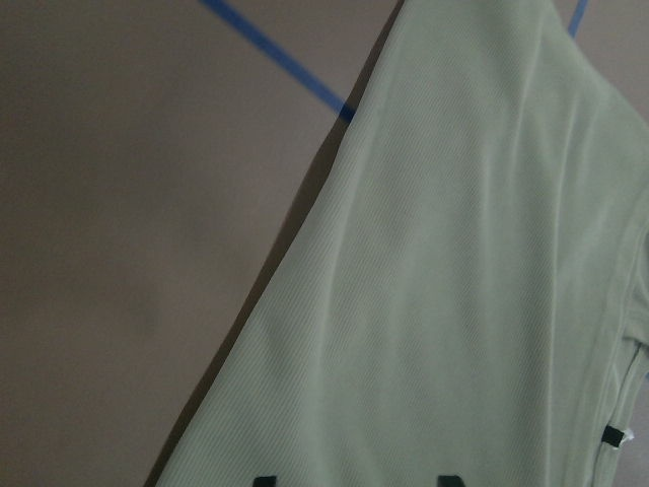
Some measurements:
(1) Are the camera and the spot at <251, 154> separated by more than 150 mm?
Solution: Yes
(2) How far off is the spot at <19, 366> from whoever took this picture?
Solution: Around 203 mm
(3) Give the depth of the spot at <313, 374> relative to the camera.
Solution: Around 269 mm
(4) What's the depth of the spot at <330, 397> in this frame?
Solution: Around 275 mm
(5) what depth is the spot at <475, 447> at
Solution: Around 331 mm
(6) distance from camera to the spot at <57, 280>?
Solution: Around 212 mm
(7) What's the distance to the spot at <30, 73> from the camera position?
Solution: Around 214 mm
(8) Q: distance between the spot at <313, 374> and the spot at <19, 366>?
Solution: Around 143 mm
